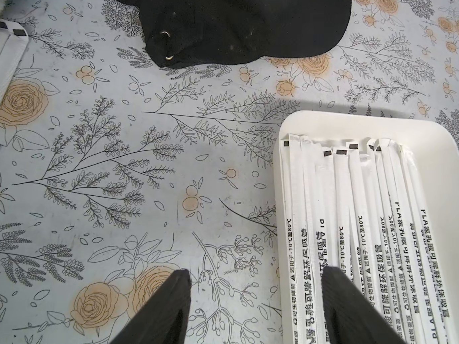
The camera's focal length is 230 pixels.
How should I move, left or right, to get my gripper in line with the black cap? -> My answer: left.
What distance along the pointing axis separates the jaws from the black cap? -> The black cap is 17.3 cm ahead.
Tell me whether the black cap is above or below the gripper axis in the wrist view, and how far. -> Estimate: 9.6 cm up.
